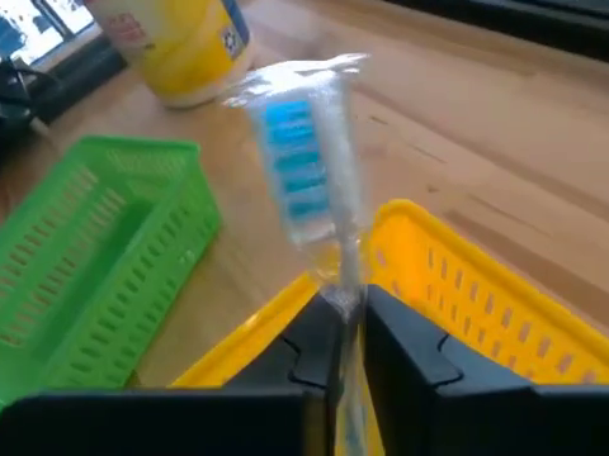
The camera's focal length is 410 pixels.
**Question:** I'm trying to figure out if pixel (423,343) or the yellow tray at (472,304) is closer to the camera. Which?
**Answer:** pixel (423,343)

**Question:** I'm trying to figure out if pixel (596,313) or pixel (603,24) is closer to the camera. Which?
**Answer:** pixel (596,313)

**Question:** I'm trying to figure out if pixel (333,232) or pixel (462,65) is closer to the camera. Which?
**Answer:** pixel (333,232)

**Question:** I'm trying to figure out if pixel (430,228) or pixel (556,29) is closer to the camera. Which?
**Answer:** pixel (430,228)

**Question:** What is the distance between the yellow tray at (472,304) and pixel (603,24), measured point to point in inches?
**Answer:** roughly 8.0 inches

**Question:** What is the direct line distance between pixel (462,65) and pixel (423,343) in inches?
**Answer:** roughly 10.1 inches

